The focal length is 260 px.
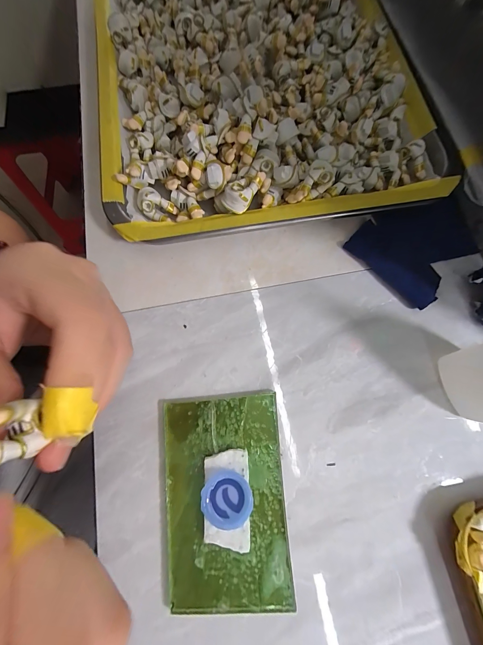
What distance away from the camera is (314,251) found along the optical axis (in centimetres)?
19.5

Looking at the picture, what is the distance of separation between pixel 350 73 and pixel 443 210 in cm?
12.8

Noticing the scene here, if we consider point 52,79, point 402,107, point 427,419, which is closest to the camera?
point 427,419

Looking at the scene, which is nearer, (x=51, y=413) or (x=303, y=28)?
(x=51, y=413)

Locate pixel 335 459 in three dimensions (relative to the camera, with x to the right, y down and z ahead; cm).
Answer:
(5.5, 8.1, 16.1)

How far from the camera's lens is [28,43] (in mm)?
389

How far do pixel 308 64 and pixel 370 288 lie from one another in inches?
7.45

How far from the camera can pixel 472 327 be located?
0.18m

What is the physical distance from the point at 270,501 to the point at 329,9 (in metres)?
0.41

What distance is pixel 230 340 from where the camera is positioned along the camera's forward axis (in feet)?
0.57

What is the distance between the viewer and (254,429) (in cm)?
16.0

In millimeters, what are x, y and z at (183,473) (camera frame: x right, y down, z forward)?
(-34, 86, 152)

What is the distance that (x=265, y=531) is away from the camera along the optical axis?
0.15 m

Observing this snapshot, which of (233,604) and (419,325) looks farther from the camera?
(419,325)

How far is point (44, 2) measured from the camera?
0.35 metres

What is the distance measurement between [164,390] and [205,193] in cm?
14.1

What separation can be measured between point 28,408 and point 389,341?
195 millimetres

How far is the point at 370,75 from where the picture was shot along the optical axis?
211 millimetres

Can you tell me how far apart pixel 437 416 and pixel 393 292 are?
8.3 centimetres

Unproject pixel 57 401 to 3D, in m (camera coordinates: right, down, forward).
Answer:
(-0.061, 0.025, 0.083)

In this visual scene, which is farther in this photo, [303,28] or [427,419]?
[303,28]

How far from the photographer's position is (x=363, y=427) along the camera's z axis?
16.6 cm

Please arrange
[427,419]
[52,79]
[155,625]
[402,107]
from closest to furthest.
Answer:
1. [155,625]
2. [427,419]
3. [402,107]
4. [52,79]
